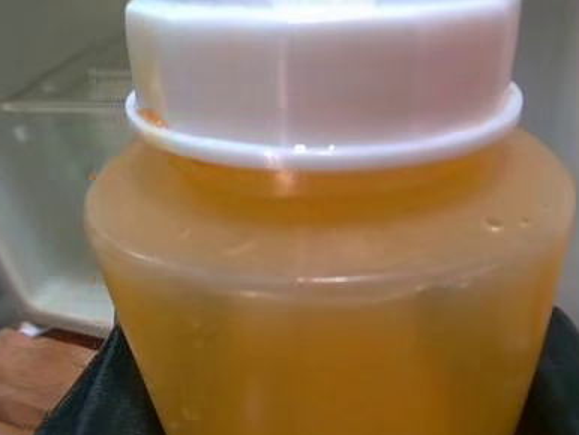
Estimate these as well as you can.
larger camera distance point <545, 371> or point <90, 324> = point <90, 324>
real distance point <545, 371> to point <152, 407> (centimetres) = 4.1
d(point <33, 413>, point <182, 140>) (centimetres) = 77.7
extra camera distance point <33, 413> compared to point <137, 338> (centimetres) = 67.1
